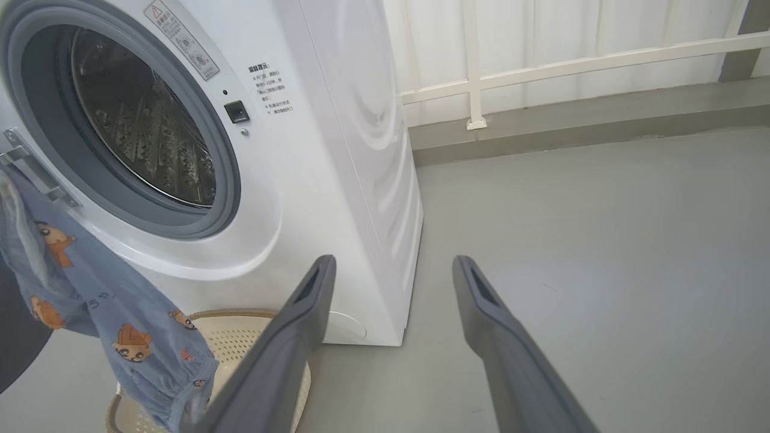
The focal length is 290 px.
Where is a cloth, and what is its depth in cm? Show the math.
Location: (89, 296)
Endpoints: (70, 329), (126, 263)
Apparent span = sqrt((126 - 70)^2 + (329 - 263)^2) = 87 px
Actual span: about 8.7 cm
Depth = focal length * actual span / apparent span = 290 * 8.7 / 87 = 29.0 cm
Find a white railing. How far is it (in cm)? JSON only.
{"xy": [440, 91], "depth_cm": 96.5}
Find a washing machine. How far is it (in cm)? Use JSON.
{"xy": [201, 121], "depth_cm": 30.9}
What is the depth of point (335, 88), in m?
0.318
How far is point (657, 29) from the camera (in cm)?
82.5
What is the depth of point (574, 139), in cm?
89.8
